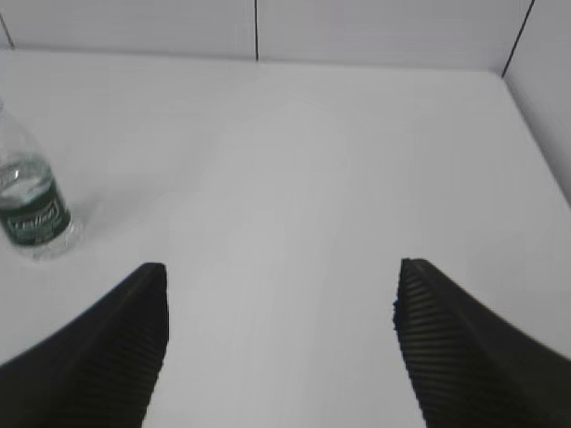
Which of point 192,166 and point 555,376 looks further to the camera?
point 192,166

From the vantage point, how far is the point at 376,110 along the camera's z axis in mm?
646

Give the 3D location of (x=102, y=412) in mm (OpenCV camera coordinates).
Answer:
(-32, 35, 82)

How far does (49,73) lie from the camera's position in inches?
27.27

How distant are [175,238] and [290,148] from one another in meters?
0.19

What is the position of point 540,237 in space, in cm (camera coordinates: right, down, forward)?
(27.5, 2.5, 49.3)

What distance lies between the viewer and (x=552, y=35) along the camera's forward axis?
603 mm

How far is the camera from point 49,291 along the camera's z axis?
1.426 ft

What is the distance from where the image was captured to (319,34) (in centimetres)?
70.0

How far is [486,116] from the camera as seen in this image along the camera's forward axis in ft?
2.10

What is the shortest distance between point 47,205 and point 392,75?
0.53 m

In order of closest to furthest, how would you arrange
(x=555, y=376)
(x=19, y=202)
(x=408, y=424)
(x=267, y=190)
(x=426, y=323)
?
(x=555, y=376)
(x=426, y=323)
(x=408, y=424)
(x=19, y=202)
(x=267, y=190)

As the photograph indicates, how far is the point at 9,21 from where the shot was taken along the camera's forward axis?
725 millimetres

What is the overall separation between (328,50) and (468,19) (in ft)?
0.69

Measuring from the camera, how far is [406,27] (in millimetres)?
683

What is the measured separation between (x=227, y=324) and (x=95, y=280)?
13.8cm

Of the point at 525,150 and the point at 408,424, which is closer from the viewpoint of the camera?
the point at 408,424

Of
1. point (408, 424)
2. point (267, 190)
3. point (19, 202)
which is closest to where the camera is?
point (408, 424)

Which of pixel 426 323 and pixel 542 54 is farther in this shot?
pixel 542 54

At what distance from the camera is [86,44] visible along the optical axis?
74.3 cm

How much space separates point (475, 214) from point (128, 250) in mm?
379

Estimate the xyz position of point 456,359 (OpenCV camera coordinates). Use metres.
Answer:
(0.032, 0.028, 0.087)

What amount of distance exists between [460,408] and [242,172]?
483 mm
